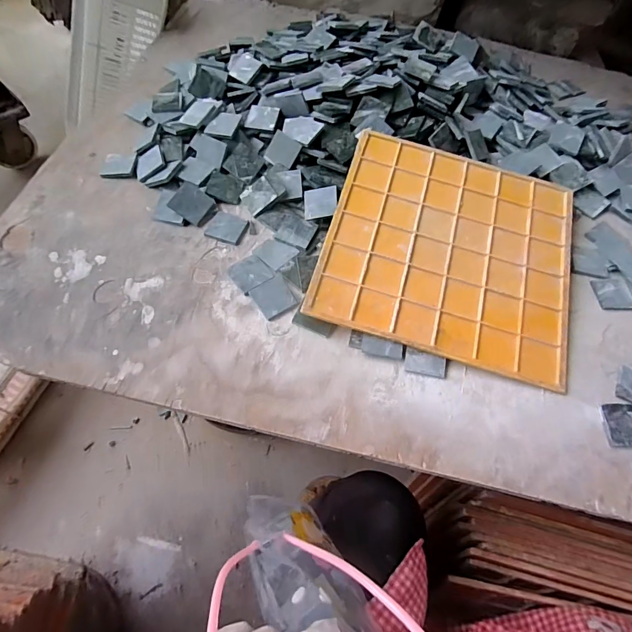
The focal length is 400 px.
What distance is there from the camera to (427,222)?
1.794ft

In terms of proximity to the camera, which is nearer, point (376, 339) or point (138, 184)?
point (376, 339)

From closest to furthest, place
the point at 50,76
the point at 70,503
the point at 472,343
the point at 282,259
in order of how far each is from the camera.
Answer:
1. the point at 472,343
2. the point at 282,259
3. the point at 70,503
4. the point at 50,76

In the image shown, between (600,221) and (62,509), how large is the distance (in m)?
1.123

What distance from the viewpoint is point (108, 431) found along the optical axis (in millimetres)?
907

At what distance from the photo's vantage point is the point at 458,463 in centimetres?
43.1

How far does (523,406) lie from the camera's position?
0.463 metres

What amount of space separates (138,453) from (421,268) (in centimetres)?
75.5

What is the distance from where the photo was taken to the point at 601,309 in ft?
1.738

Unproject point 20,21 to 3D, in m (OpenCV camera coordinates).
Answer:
(-1.117, -1.115, 1.509)

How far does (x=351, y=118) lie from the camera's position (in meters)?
0.624

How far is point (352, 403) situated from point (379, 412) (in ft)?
0.105

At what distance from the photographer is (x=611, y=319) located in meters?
0.523

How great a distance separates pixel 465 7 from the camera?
875 mm

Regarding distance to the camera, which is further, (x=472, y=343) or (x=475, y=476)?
(x=472, y=343)

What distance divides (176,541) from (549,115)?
3.462ft

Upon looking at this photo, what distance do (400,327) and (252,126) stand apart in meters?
0.409

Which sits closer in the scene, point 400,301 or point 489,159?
point 400,301

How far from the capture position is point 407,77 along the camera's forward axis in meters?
0.643

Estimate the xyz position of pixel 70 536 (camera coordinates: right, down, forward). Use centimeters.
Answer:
(-49.1, 44.1, 79.7)

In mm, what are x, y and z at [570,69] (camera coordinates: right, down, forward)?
(540, -522, 845)

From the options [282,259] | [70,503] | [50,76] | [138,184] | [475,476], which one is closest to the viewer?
[475,476]

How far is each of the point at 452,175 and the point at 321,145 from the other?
0.202 metres
